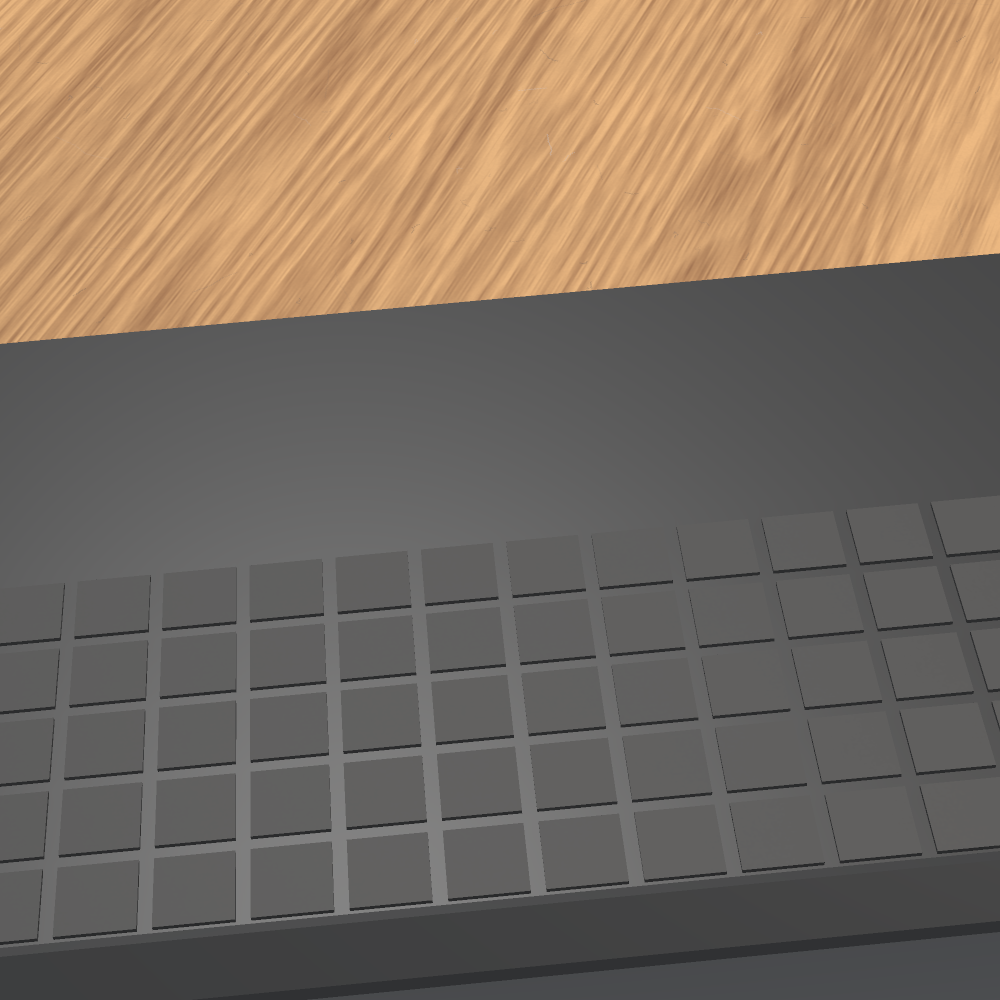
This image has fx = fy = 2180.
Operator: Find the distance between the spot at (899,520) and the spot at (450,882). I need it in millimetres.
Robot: 134 millimetres.
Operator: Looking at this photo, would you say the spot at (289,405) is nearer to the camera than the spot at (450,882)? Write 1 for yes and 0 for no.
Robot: 0
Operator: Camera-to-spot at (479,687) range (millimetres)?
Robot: 456 millimetres.
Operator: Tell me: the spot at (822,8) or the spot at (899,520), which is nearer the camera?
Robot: The spot at (899,520).
